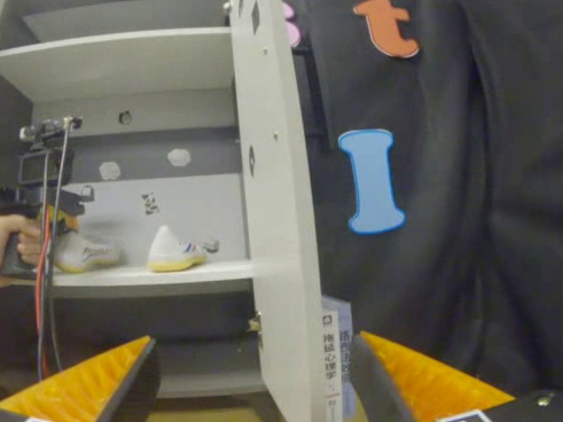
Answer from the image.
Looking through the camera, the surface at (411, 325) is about 988 millimeters away.
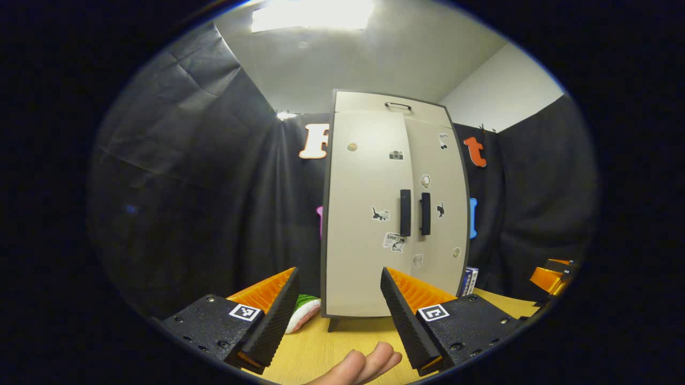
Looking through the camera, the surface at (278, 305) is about 79 millimeters away.
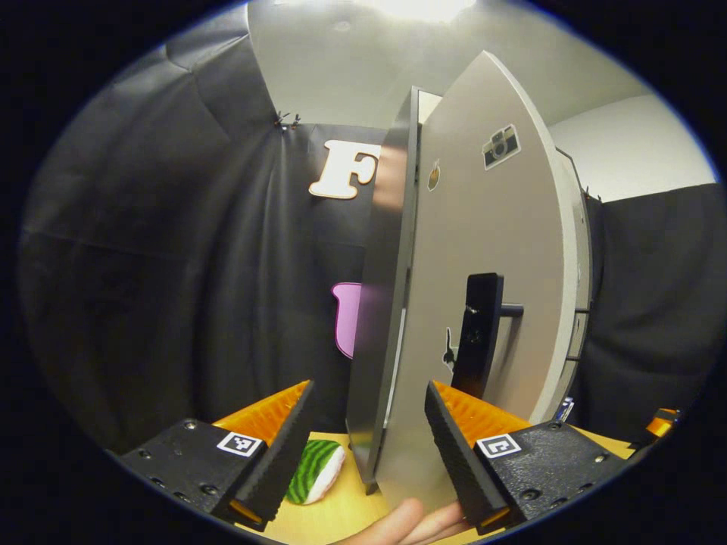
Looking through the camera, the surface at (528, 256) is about 129 millimeters away.
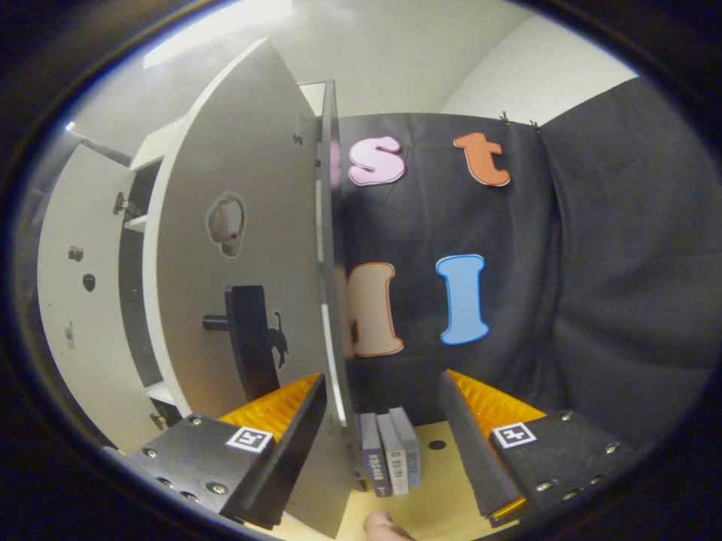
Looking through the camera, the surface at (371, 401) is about 692 millimeters away.
